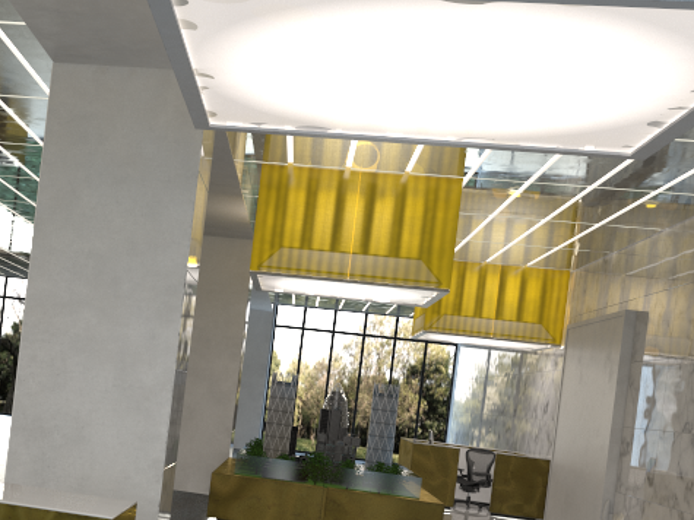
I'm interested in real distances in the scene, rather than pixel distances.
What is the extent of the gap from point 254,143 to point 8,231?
16.9m

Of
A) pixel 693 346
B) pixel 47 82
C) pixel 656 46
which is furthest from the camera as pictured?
pixel 693 346

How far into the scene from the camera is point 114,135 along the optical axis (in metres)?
12.7

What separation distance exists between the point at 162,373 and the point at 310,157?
7.96 meters

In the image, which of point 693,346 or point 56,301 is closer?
point 56,301

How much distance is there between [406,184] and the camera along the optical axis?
20747 mm

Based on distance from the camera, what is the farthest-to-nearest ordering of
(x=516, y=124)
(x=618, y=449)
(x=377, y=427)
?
(x=618, y=449) → (x=377, y=427) → (x=516, y=124)

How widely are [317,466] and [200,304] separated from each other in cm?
645

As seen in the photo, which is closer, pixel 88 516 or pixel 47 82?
pixel 88 516

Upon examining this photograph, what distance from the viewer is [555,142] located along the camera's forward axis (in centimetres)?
926

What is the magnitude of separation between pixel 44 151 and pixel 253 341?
3621cm

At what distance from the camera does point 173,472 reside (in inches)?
529

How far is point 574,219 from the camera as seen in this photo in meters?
24.0

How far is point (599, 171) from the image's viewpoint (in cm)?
1947

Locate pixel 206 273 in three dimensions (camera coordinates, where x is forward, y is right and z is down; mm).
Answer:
(26376, -2849, 260)

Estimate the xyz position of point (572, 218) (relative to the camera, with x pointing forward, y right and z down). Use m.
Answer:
(23.87, 3.73, -0.67)

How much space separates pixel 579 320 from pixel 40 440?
775 inches

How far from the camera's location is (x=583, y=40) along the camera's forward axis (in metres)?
6.84

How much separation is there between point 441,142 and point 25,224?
79.2 ft

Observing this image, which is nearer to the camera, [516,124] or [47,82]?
[516,124]

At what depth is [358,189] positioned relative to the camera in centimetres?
2072

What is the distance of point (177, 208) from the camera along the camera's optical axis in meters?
12.6

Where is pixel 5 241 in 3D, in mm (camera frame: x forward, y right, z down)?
(36923, -10083, -675)
